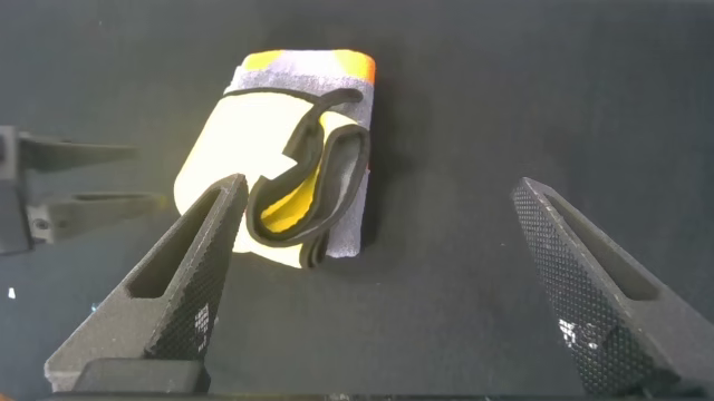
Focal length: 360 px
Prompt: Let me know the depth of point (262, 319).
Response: Around 39.4 cm.

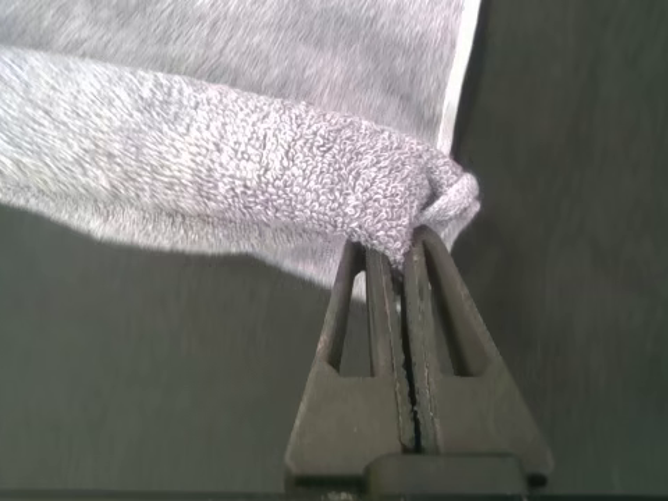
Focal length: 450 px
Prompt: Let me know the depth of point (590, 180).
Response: Around 18.4 cm.

